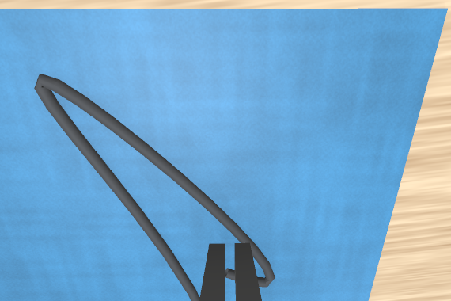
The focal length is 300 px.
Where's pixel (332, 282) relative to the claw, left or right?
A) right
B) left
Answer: A)
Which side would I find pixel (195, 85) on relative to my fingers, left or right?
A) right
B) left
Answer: B)
